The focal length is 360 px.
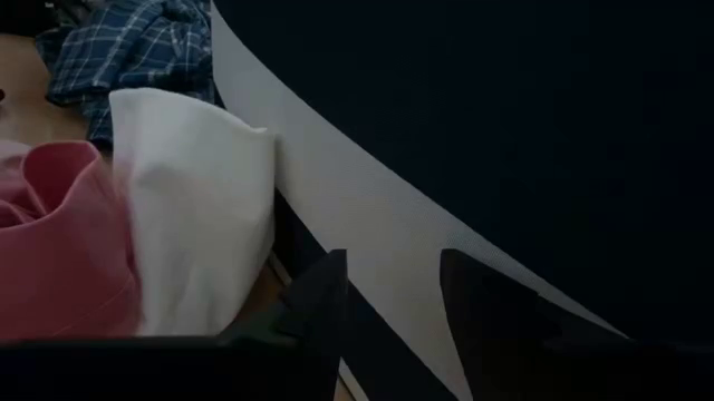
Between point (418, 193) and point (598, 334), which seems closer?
point (598, 334)

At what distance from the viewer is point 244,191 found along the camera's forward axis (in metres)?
0.176

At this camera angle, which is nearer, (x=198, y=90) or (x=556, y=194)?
(x=556, y=194)

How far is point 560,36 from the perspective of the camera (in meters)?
0.069

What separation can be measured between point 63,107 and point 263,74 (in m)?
0.329

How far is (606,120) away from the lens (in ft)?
0.222

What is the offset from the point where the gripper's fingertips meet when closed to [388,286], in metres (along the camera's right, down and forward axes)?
(0.001, 0.014, 0.030)

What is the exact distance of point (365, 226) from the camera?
0.140 metres

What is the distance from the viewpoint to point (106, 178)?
156mm

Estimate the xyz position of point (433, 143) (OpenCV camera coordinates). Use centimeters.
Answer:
(2.1, -1.7, 10.3)

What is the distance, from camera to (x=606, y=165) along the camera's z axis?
0.069 metres

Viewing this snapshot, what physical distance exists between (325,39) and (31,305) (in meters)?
0.136

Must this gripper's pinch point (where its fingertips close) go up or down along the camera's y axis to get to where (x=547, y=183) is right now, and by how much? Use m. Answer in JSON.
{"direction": "up", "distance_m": 0.023}

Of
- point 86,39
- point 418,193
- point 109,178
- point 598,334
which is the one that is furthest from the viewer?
point 86,39

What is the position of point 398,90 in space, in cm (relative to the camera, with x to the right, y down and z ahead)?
(1.2, -3.3, 10.9)

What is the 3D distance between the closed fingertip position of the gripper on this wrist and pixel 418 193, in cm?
2.3

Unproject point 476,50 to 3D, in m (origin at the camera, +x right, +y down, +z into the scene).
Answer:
(0.028, -0.036, 0.086)

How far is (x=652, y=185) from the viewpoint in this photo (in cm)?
6.5

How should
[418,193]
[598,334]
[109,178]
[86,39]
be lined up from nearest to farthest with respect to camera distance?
[598,334], [418,193], [109,178], [86,39]

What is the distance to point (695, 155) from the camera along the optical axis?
5.9cm

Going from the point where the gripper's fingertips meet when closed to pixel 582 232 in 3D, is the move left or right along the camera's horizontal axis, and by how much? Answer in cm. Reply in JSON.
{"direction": "right", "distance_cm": 3.7}

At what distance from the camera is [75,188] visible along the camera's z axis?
129mm

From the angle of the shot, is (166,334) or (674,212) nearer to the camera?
(674,212)

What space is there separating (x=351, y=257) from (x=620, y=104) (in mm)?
112
